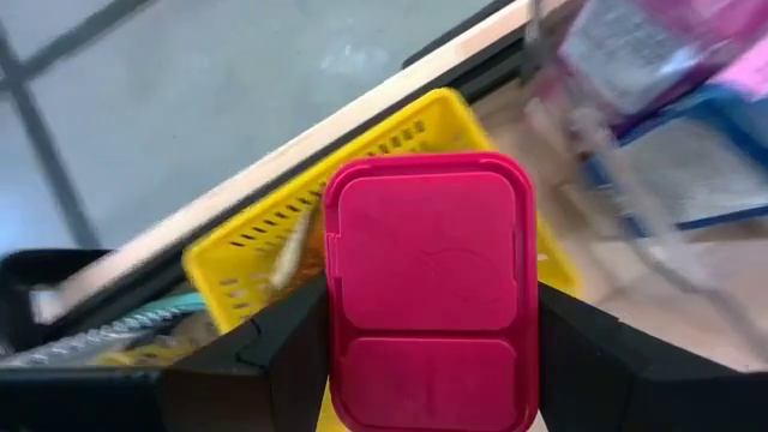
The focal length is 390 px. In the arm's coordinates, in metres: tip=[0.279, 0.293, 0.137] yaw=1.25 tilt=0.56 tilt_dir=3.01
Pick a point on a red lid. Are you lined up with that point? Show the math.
Red lid: pixel (430, 214)
Where the gripper would land: (423, 287)
Gap right in the image ≈ 0.002 m
Gap up in the image ≈ 0.015 m
Image right, in the arm's axes = (cos(yaw), sin(yaw)) = (cos(1.25), sin(1.25)) = (0.315, 0.949)
Image up, in the arm's axes = (-sin(yaw), cos(yaw)) = (-0.949, 0.315)
Move = gap right * image right + gap up * image up = 0.002 * (0.315, 0.949) + 0.015 * (-0.949, 0.315) = (-0.014, 0.007) m
New position = tip + move = (0.279, 0.293) + (-0.014, 0.007) = (0.265, 0.300) m
Length of the move = sqrt((-0.014)^2 + 0.007^2) = 0.016 m
Lined up (within 0.02 m)? 0.016 < 0.02, so yes
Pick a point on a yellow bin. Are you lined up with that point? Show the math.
Yellow bin: pixel (433, 126)
Where the gripper would land: (423, 287)
Gap right in the image ≈ 0.005 m
Gap up in the image ≈ 0.085 m
Image right, in the arm's axes = (cos(yaw), sin(yaw)) = (cos(1.25), sin(1.25)) = (0.315, 0.949)
Image up, in the arm's axes = (-sin(yaw), cos(yaw)) = (-0.949, 0.315)
Move = gap right * image right + gap up * image up = 0.005 * (0.315, 0.949) + 0.085 * (-0.949, 0.315) = (-0.079, 0.032) m
New position = tip + move = (0.279, 0.293) + (-0.079, 0.032) = (0.200, 0.325) m
Length of the move = sqrt((-0.079)^2 + 0.032^2) = 0.085 m
Lined up (within 0.02 m)? 0.085 >= 0.02, so no
